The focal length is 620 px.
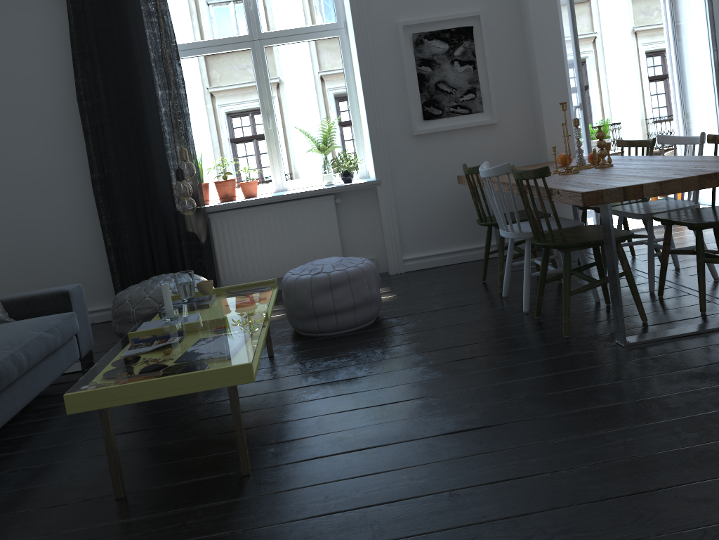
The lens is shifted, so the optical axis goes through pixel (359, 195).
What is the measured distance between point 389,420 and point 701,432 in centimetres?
105

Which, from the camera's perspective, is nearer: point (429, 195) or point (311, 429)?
point (311, 429)

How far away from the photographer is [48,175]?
15.5ft

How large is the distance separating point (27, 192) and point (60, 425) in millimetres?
2500

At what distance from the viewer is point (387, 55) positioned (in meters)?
4.87

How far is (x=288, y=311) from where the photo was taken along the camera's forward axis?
366 cm

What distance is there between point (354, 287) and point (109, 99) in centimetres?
243

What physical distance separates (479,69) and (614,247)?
256 centimetres

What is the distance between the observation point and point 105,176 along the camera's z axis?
4.61 meters

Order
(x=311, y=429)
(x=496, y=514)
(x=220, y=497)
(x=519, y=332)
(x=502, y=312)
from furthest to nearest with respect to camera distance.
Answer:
(x=502, y=312) → (x=519, y=332) → (x=311, y=429) → (x=220, y=497) → (x=496, y=514)

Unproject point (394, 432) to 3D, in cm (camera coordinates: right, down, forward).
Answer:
(13, 85, 223)

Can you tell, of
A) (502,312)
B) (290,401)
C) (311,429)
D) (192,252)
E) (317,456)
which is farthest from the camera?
(192,252)

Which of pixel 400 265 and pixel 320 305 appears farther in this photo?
pixel 400 265

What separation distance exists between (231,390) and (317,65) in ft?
12.1

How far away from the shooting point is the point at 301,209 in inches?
194

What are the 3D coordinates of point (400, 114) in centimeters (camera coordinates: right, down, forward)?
(33, -65, 490)

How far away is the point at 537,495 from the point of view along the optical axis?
1.73 meters

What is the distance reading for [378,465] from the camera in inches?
79.6

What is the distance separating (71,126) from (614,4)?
12126mm

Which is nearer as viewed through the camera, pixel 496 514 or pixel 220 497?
pixel 496 514

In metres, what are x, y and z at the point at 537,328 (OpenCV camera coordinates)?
(0.91, 0.67, 3.15)

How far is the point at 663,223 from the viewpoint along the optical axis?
3.26 meters

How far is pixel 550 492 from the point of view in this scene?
5.70 feet
